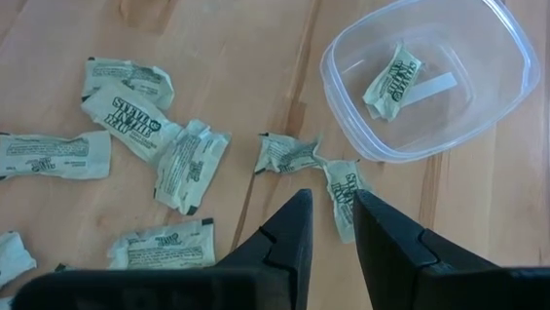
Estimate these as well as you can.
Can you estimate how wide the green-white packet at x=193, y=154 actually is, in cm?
3.1 centimetres
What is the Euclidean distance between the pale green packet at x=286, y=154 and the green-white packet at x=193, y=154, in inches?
2.3 inches
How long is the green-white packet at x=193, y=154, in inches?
2.1 inches
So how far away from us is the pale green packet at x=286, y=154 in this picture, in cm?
20.5 centimetres
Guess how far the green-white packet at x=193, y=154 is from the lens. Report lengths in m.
0.195 metres
